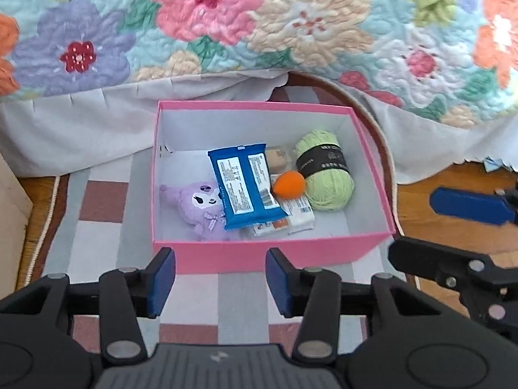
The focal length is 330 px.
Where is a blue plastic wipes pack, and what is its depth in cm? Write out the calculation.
Position in the image: (241, 172)
Edges: (219, 191), (269, 179)
Apparent span = √((269 − 219)² + (191 − 179)²) = 51 px
Real span ≈ 6.9 cm
Distance = focal length × real span / apparent span = 330 × 6.9 / 51 = 44.6 cm
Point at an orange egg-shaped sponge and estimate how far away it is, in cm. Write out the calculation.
Position in the image: (290, 186)
Edges: (288, 171), (288, 199)
Apparent span = 199 − 171 = 28 px
Real span ≈ 3.9 cm
Distance = focal length × real span / apparent span = 330 × 3.9 / 28 = 46.0 cm
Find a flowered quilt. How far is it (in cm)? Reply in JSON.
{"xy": [435, 12], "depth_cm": 28.1}
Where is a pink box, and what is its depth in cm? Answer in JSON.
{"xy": [191, 129], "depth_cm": 47.9}
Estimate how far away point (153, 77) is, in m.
0.450
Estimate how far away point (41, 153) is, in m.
0.436
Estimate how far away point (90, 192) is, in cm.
46.8
